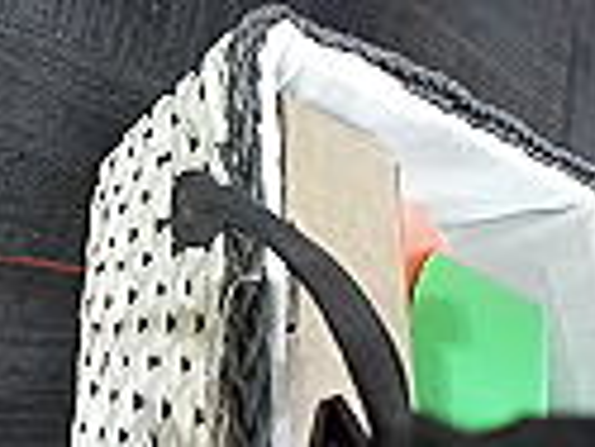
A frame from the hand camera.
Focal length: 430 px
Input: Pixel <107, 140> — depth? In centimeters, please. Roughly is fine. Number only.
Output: 38
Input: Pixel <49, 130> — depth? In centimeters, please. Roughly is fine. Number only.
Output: 35
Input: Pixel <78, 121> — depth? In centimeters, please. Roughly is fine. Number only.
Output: 36
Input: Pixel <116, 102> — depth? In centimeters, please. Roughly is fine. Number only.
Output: 38
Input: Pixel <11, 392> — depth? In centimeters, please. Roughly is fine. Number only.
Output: 33
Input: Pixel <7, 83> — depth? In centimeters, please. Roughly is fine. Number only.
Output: 33
